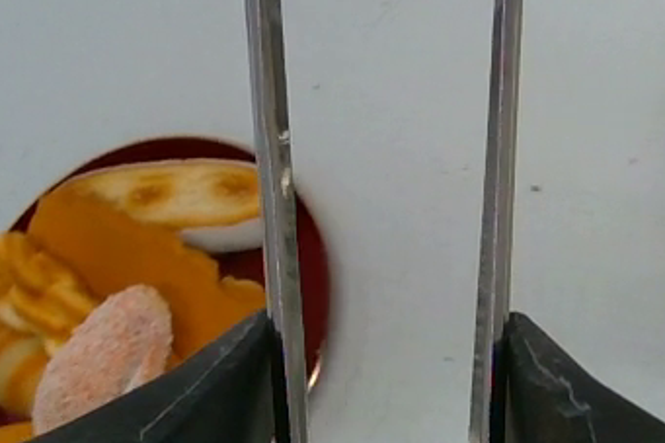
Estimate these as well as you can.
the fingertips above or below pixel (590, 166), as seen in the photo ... Below
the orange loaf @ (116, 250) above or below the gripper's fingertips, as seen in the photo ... Above
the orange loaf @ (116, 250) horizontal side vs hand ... Left
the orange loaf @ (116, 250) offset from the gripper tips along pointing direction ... 24 cm
